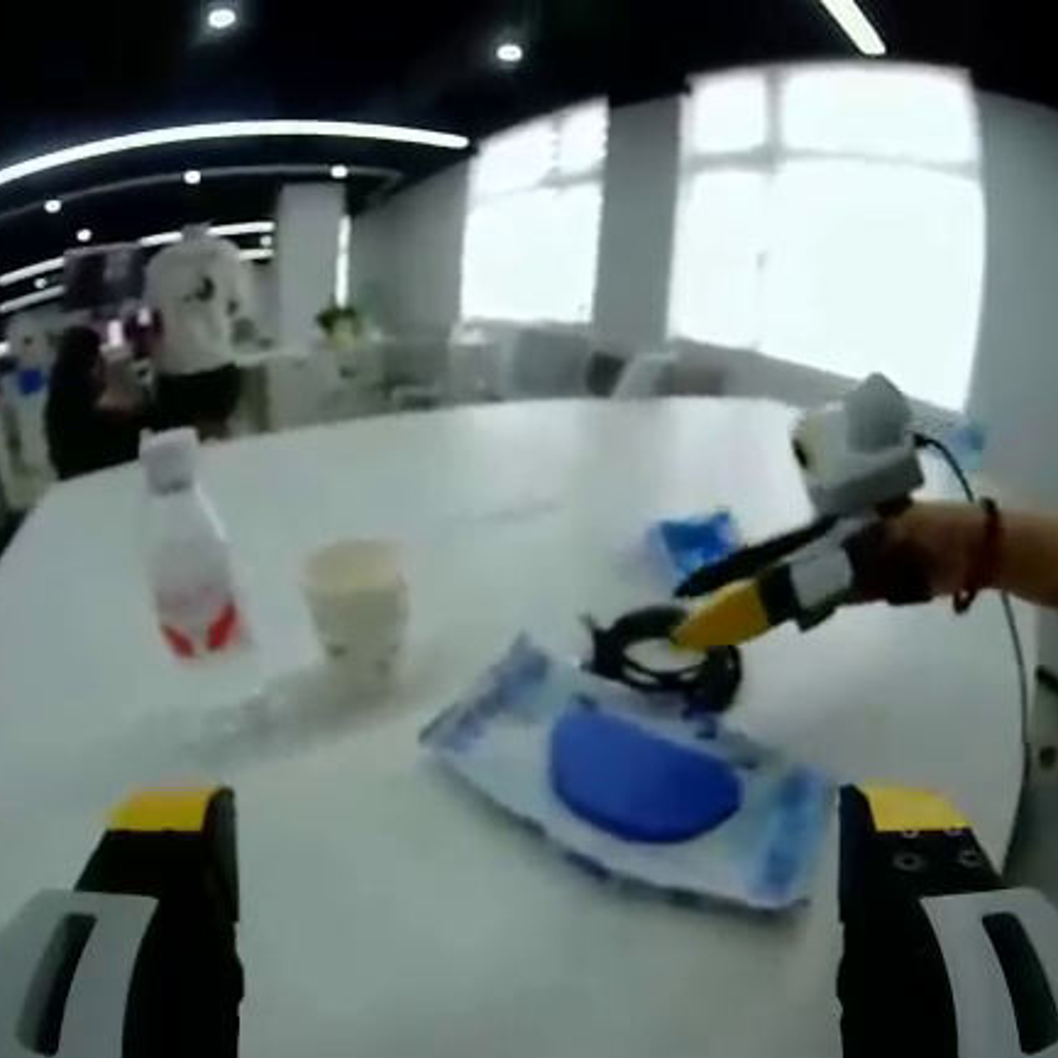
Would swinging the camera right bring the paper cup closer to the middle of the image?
no

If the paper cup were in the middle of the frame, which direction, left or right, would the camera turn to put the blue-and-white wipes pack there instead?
right

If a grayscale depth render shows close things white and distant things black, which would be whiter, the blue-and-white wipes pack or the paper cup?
the blue-and-white wipes pack

